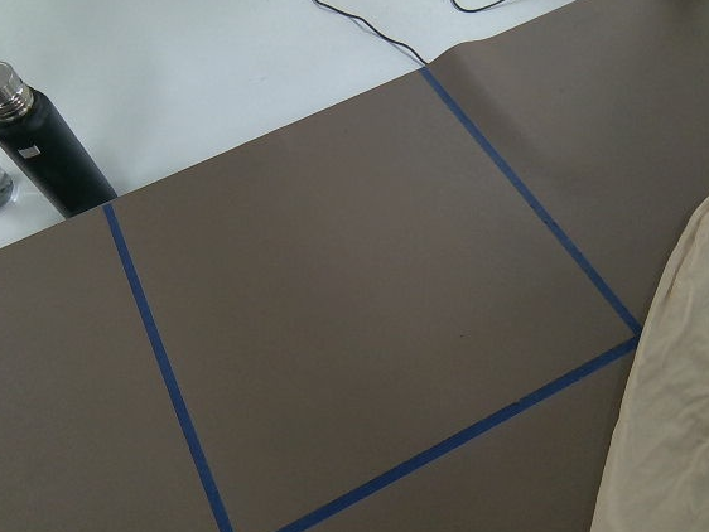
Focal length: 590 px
- camera-to-spot at <80, 115> distance: 86.2cm
- camera-to-spot at <367, 507> distance: 47.7cm
- camera-to-spot at <617, 473> distance: 47.3cm
- camera-to-spot at <153, 469> distance: 50.3cm
- camera-to-spot at <188, 527> distance: 47.8cm
